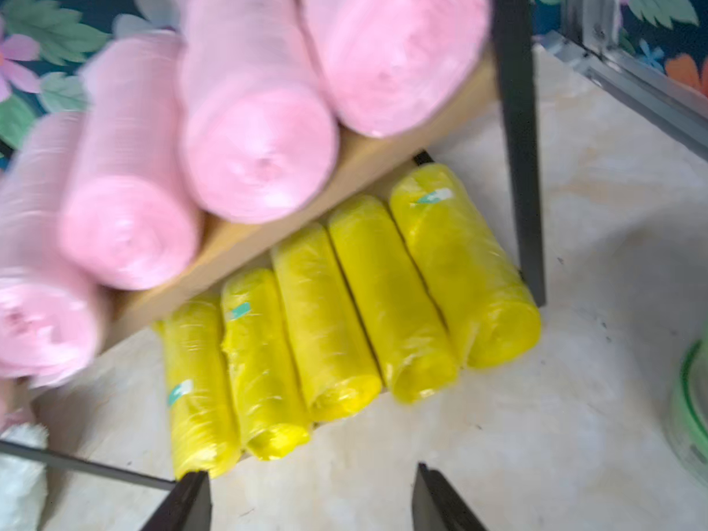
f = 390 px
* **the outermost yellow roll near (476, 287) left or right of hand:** right
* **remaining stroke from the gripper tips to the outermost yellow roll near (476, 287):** 13 centimetres
